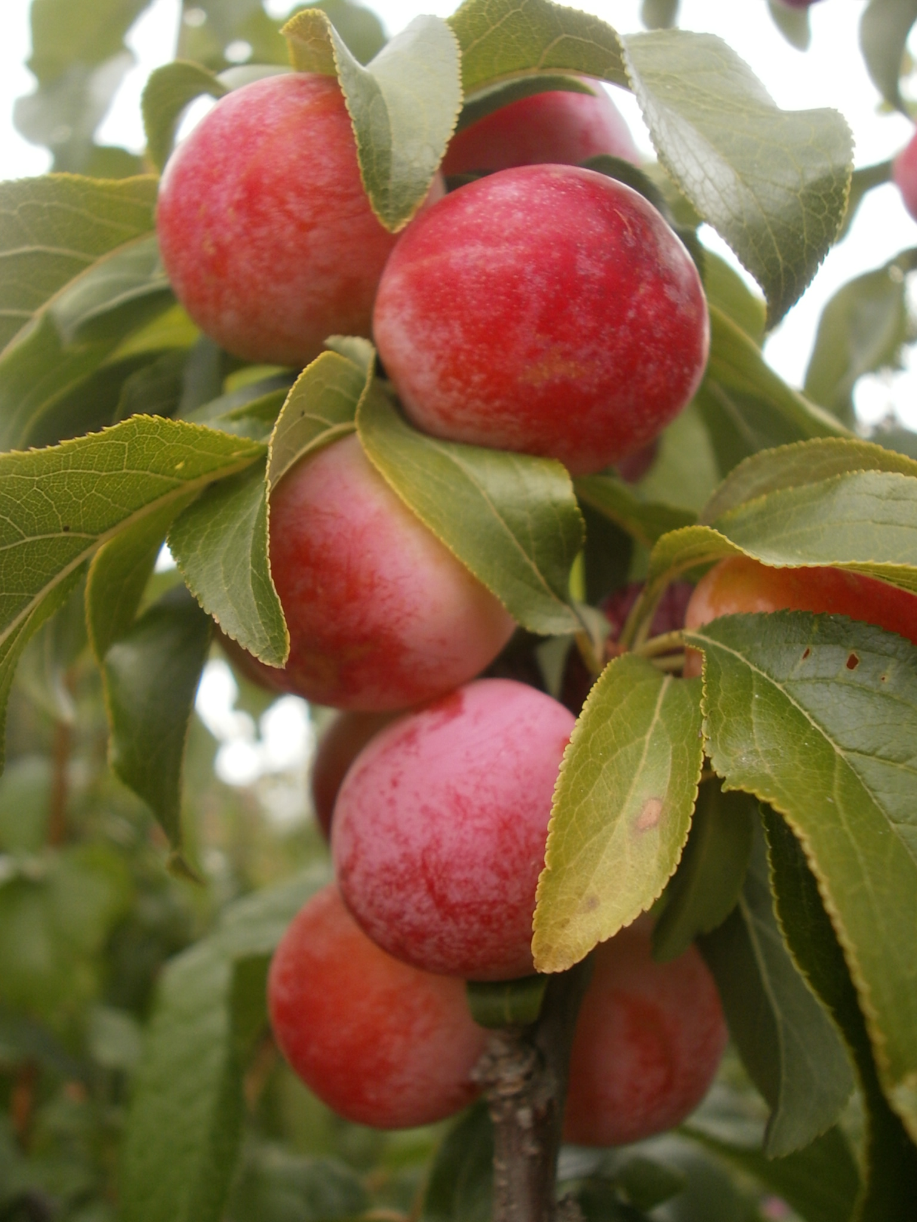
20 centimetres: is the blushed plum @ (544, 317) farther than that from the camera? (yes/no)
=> Yes
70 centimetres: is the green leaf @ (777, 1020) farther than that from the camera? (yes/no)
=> No
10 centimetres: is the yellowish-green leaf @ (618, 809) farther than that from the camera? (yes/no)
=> Yes
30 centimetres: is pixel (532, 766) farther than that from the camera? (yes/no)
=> No
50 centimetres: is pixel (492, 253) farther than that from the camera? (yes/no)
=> No
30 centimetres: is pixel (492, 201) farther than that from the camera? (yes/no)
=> No
